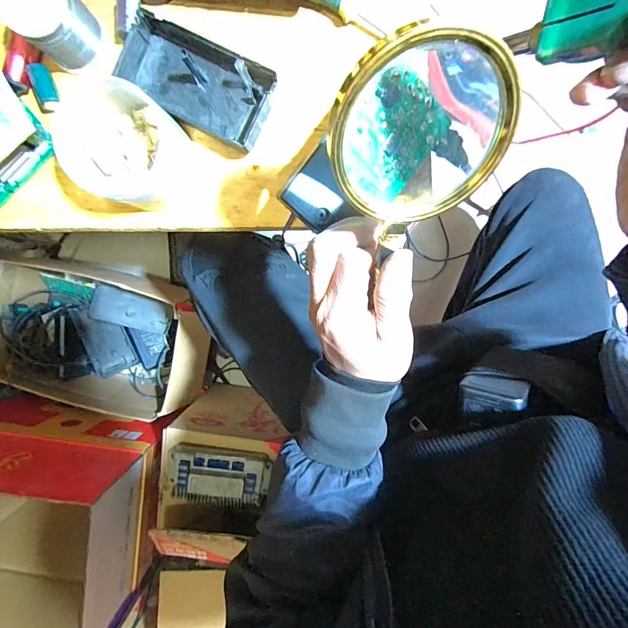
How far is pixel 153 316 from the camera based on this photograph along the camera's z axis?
785 mm

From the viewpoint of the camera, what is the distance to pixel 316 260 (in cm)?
23.9

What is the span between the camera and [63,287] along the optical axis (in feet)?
2.593

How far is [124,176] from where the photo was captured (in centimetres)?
30.1

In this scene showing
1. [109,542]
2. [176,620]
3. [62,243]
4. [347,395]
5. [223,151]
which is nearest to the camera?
[347,395]

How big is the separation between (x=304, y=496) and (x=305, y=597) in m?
0.066

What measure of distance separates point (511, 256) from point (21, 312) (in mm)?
938

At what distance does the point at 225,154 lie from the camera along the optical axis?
0.313 m

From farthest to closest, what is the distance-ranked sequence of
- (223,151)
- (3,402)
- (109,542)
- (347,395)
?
(3,402) > (109,542) > (223,151) > (347,395)

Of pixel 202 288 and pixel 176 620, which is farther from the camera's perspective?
pixel 176 620

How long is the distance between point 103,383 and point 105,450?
6.44 inches

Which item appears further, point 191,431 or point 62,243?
point 62,243

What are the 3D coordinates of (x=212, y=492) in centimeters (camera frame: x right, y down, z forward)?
(-17.0, 29.9, 58.8)

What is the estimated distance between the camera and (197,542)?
57.6 cm

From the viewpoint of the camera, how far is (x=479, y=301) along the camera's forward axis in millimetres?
517

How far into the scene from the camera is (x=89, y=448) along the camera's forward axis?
0.661 metres

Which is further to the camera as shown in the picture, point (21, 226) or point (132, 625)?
point (132, 625)

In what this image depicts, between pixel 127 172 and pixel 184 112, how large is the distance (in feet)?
0.233

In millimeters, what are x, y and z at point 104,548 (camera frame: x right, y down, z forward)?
(-323, 361, 542)

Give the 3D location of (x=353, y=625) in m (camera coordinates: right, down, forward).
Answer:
(0.025, 0.198, 0.224)

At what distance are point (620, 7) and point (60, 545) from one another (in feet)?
3.509

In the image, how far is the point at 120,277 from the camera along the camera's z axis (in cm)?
73.8

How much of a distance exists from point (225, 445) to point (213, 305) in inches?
11.15
